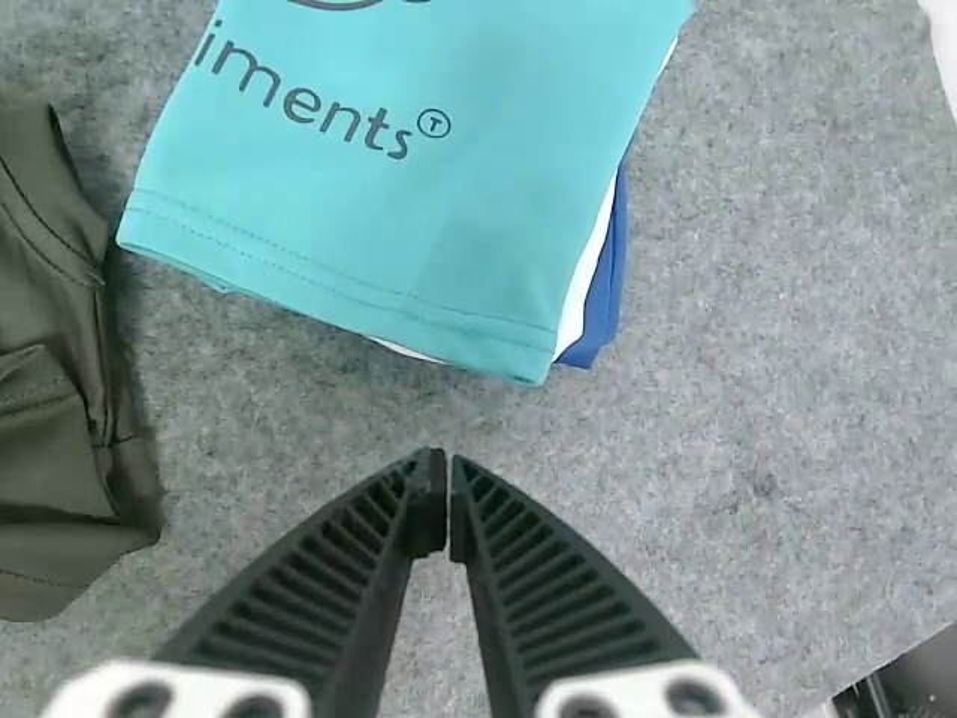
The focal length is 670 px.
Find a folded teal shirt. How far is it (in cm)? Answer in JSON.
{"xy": [434, 180], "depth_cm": 22.6}
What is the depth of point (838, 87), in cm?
35.4
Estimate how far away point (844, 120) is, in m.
0.35
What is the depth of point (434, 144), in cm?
23.0
